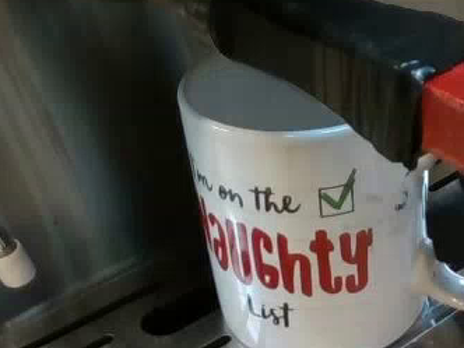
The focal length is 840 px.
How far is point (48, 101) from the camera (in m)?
0.30
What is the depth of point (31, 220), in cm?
31.8
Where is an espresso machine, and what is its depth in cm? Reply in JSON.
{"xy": [35, 264], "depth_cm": 32.6}
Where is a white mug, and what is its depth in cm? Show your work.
Position in the image: (327, 269)
Opposite edges: (181, 86), (401, 333)
Apparent size = √((401 − 181)² + (333 − 86)²) = 331 px
True size ≈ 11.7 cm
Depth = focal length × true size / apparent size = 840 × 11.7 / 331 = 29.7 cm
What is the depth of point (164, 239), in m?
0.37
